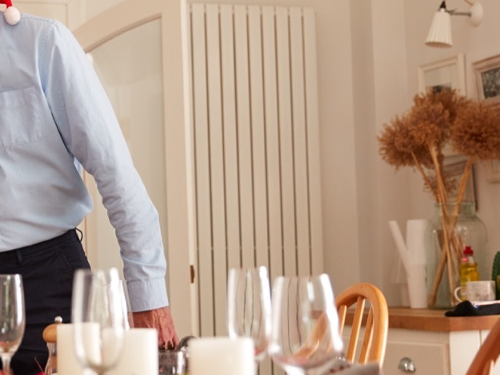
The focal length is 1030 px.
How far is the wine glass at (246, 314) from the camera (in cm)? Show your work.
Opposite edges: (257, 266), (257, 362)
Physical span: about 12.1 cm
Span in the image = 362 - 266 = 96 px
Distance from the camera = focal length * physical span / span in the image = 1030 * 12.1 / 96 = 129.8 cm
